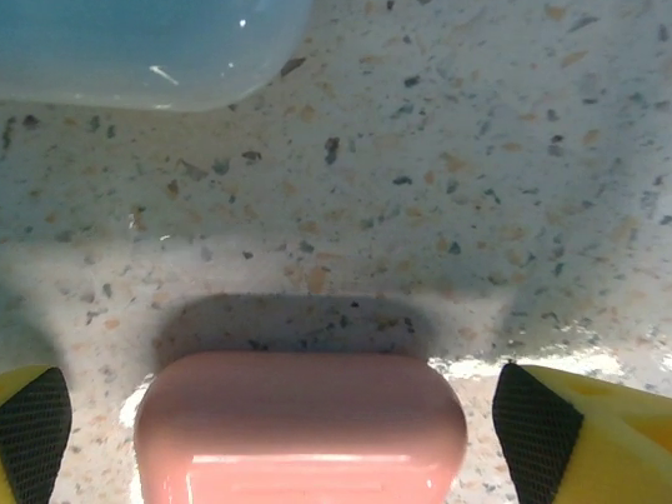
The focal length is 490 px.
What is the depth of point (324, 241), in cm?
8.3
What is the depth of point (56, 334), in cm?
9.1
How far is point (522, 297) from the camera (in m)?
0.091
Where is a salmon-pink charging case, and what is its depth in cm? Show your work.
Location: (239, 428)
Edge pixels: (136, 427), (465, 427)
Apparent size = 465 - 136 = 329 px
Real size ≈ 5.7 cm
Distance = focal length × real size / apparent size = 490 × 5.7 / 329 = 8.5 cm
